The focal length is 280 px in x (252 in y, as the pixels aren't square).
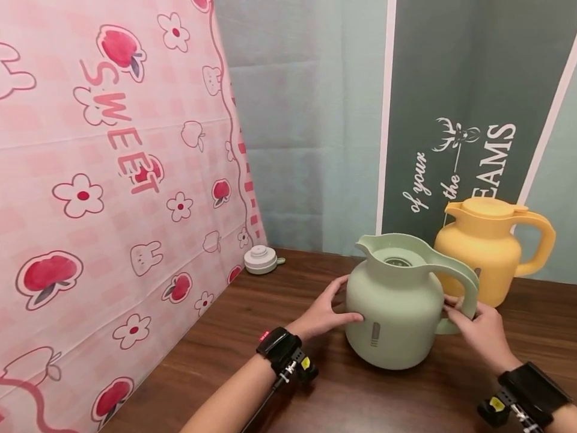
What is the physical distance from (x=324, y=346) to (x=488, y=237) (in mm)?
388

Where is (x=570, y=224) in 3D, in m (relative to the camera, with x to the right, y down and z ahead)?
(0.611, 0.020, 0.537)

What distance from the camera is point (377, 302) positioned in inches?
15.95

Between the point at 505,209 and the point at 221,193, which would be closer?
the point at 505,209

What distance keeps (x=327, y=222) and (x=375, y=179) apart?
0.19 meters

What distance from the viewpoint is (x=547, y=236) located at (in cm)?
46.1

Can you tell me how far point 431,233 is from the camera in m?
0.69

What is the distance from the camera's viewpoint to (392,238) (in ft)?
1.44

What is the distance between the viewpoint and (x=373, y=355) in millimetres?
446

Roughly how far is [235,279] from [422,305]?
0.50 meters

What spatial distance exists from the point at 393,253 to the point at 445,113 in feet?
1.14

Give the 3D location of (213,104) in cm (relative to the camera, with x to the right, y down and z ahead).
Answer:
(-15.8, -26.4, 60.8)

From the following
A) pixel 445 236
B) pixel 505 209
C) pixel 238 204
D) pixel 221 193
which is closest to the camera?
pixel 505 209

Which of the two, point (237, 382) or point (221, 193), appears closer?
point (237, 382)

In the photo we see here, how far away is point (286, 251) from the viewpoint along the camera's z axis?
838 millimetres

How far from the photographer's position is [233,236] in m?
0.74

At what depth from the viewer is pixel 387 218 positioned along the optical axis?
0.71 m

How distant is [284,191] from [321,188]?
10.4 cm

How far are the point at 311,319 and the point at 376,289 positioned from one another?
12.0cm

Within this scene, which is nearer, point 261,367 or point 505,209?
point 261,367

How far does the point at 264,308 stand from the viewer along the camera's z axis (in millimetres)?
641

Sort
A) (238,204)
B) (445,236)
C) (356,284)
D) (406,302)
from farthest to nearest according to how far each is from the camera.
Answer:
(238,204), (445,236), (356,284), (406,302)

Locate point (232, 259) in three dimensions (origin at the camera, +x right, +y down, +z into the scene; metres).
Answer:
(-0.144, 0.124, 0.746)
